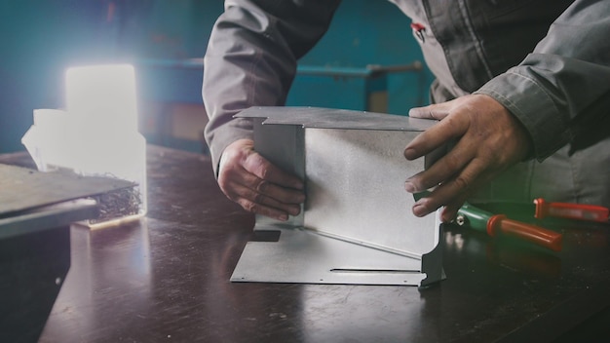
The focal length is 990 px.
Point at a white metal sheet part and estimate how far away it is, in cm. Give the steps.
Position in the image: (344, 201)
Edge pixels: (299, 107), (381, 283)
Span in pixels = sqrt((381 - 299)**2 + (283 - 107)**2) = 194 px
Actual span ~ 21.0 cm
Distance from the camera = focal length * actual span / span in pixels = 990 * 21.0 / 194 = 107.2 cm
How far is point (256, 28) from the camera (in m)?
1.383
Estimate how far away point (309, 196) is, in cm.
115.7
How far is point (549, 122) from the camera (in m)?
1.036
